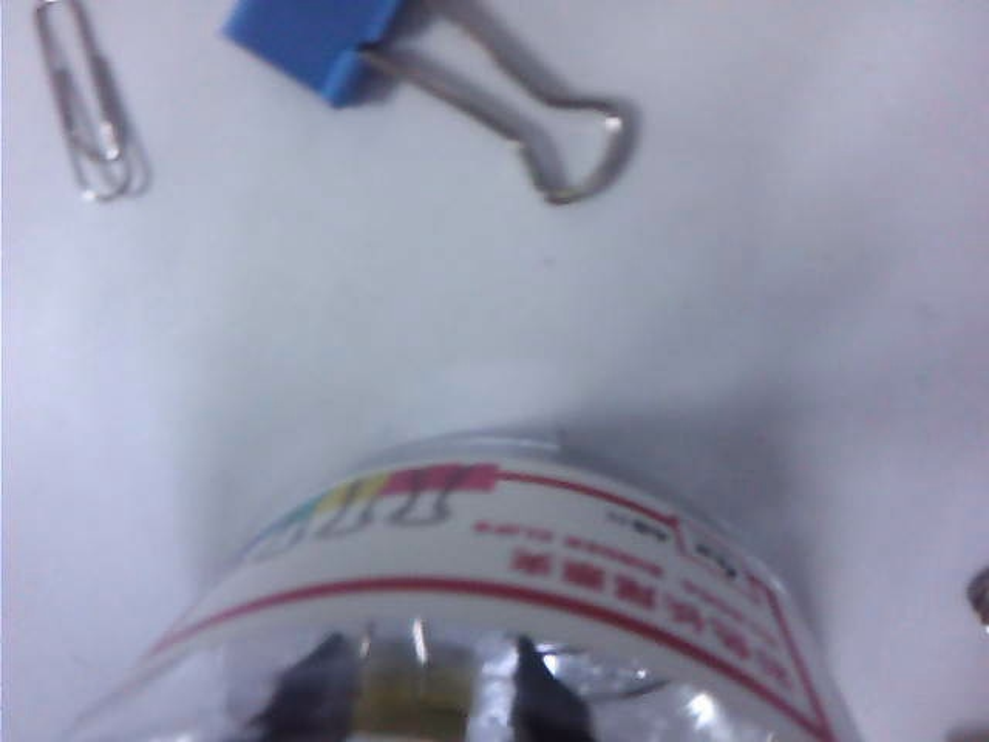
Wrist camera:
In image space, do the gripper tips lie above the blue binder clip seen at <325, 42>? no
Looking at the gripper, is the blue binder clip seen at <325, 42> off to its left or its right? left
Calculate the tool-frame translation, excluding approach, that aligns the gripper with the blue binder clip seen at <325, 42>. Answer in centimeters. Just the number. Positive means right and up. -1.3, 7.1
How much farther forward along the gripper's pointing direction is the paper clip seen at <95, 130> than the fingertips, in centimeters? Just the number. 3.9
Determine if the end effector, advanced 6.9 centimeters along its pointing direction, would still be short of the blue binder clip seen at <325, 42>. no
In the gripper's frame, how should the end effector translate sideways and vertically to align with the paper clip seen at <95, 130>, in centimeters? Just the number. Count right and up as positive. -4.9, 5.8
